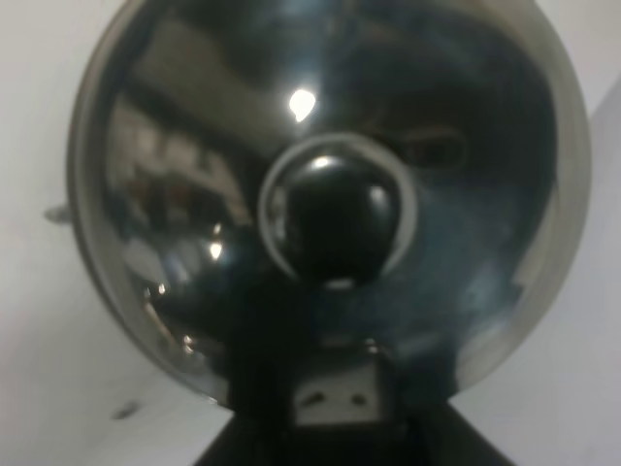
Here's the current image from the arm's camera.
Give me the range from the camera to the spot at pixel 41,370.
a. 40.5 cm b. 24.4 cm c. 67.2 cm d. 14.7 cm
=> b
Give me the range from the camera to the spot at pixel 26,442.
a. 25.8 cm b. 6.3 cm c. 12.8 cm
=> a
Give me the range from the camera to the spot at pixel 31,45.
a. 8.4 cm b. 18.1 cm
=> b
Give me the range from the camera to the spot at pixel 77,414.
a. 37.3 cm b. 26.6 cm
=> b
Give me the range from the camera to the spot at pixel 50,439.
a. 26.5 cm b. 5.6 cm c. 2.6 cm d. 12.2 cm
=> a
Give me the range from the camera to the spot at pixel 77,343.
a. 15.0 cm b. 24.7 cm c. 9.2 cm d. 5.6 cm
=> b
